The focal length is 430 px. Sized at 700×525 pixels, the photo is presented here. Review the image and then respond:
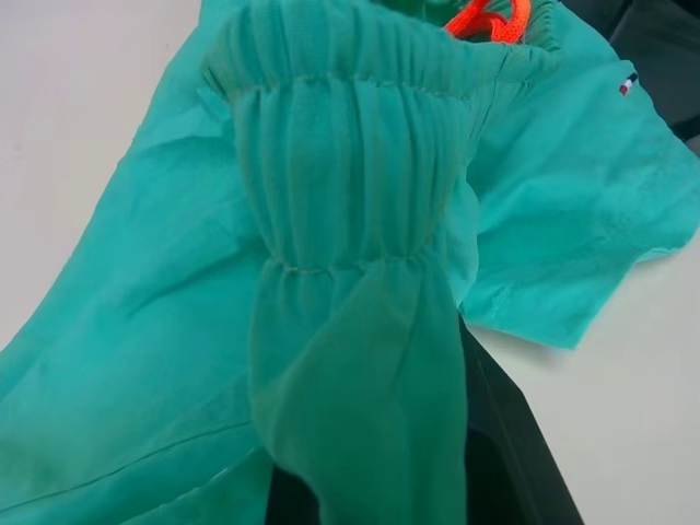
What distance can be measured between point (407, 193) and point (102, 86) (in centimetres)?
30.0

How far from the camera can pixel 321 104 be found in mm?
61

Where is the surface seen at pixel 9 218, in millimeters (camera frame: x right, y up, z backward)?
(-192, 27, -238)

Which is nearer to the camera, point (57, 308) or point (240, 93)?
point (240, 93)

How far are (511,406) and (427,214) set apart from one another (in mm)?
31

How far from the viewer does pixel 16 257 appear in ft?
0.73

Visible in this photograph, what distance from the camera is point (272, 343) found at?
6.4 centimetres

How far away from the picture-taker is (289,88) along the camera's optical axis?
0.06 m

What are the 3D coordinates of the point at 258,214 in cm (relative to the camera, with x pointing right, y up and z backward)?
(-1.4, 0.8, -6.7)

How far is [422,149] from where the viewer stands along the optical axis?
6.6 centimetres

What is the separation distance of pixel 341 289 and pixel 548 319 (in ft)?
0.34

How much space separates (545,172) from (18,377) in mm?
194

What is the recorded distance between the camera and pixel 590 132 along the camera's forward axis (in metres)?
0.14

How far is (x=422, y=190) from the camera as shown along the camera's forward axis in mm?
67

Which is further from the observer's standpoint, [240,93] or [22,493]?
[22,493]

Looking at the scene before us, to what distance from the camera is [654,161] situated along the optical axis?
0.473ft

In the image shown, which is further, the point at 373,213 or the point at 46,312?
the point at 46,312

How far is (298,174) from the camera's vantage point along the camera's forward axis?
6.2 centimetres

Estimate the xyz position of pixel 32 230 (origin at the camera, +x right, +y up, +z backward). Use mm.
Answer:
(-173, 19, -229)

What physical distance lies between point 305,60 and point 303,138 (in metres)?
0.01

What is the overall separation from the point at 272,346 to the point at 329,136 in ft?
0.10
